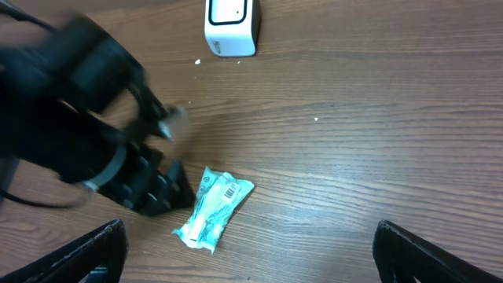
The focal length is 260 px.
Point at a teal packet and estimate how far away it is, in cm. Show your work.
Position in the image: (222, 192)
Endpoints: (192, 248), (231, 174)
Apparent size = √((231 - 192)² + (248 - 174)²) = 84 px
True size ≈ 12.2 cm
Depth = focal length × true size / apparent size = 260 × 12.2 / 84 = 37.8 cm
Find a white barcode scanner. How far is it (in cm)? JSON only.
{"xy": [233, 15], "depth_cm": 44.0}
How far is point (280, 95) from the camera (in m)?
0.444
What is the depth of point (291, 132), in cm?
41.7
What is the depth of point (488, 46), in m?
0.370
